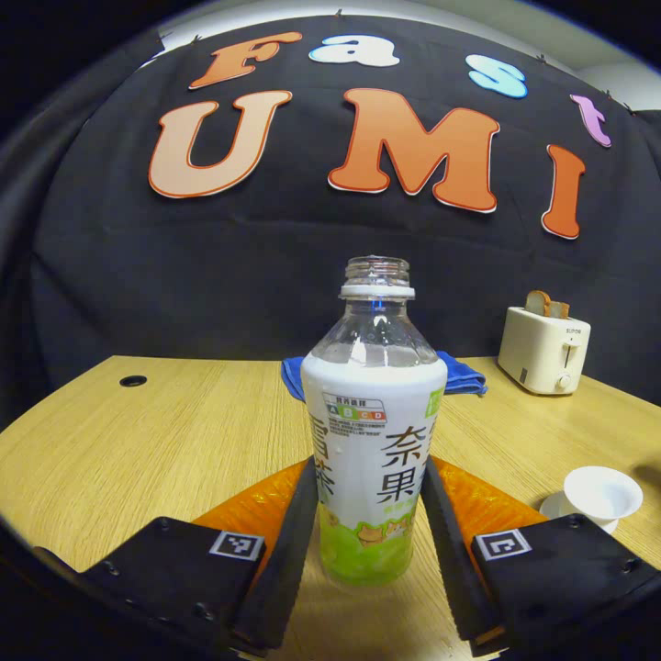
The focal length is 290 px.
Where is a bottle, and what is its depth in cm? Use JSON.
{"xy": [373, 368], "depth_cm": 9.5}
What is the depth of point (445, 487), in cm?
10.7
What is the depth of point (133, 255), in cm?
46.6
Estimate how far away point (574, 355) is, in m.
0.479
